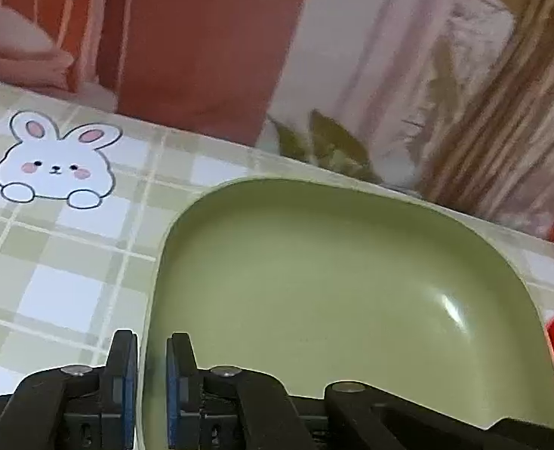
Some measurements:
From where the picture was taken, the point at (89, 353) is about 0.242 meters away.
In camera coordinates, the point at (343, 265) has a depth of 0.209 meters.
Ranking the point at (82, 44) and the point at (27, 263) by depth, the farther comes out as the point at (82, 44).
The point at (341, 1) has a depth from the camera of 0.342 meters.
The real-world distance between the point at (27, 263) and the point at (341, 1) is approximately 0.246 meters.
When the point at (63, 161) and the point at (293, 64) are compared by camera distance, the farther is the point at (293, 64).
